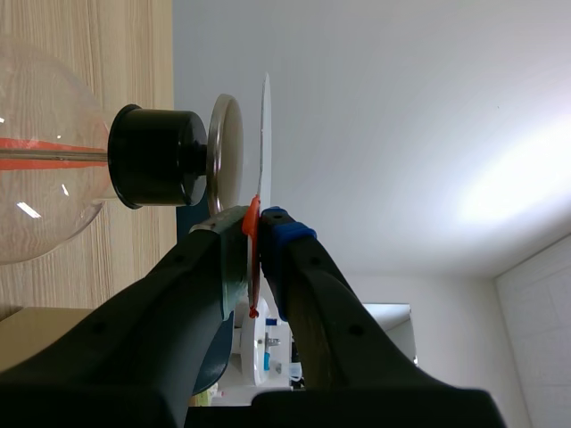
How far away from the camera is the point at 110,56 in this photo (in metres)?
0.33

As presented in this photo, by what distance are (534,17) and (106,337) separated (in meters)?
1.26

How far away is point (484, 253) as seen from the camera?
7.751 feet

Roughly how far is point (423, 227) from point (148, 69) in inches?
75.85

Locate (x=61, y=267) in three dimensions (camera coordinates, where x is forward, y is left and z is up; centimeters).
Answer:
(27.0, 18.0, -4.4)

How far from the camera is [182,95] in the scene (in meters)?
1.21

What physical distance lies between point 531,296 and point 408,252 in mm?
897

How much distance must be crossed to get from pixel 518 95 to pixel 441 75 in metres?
0.30

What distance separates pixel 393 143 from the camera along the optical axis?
1.43m

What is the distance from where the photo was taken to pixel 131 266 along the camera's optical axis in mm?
387

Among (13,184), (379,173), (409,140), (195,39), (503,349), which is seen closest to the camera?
(13,184)

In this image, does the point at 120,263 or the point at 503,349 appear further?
the point at 503,349

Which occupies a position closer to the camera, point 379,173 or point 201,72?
point 201,72

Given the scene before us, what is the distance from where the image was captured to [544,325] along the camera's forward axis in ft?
7.36

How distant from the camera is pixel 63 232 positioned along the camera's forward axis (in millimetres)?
262

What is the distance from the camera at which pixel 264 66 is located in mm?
1103

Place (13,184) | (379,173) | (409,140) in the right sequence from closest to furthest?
1. (13,184)
2. (409,140)
3. (379,173)

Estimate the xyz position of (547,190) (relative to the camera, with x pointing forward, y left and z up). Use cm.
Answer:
(166.9, -124.4, 10.6)

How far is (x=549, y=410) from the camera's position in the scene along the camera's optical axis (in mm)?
2184

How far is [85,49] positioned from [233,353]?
8.027 feet

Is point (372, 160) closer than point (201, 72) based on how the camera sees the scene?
No

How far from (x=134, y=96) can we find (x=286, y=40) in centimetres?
76.4

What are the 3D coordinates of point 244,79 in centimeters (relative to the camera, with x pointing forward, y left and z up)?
(115.0, 15.5, 43.8)
